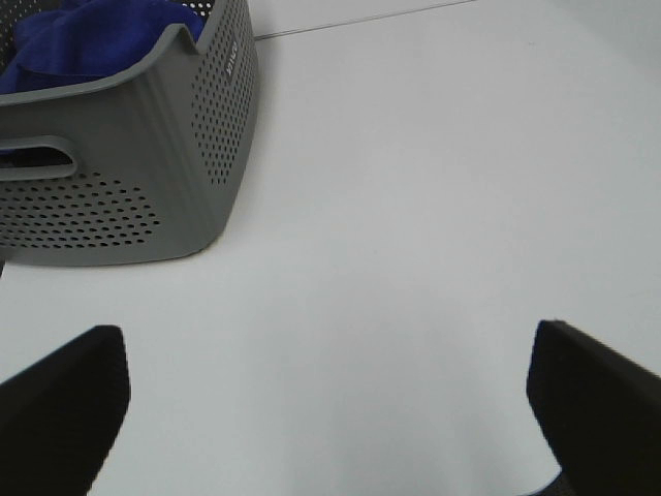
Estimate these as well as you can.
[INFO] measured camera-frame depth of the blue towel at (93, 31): 54.5 centimetres
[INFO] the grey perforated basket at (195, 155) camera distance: 39.4 centimetres
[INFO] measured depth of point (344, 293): 41.8 centimetres
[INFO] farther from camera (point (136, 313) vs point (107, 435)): point (136, 313)
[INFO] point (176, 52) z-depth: 34.6 centimetres
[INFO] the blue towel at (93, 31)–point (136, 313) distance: 31.7 centimetres
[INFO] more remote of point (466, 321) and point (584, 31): point (584, 31)
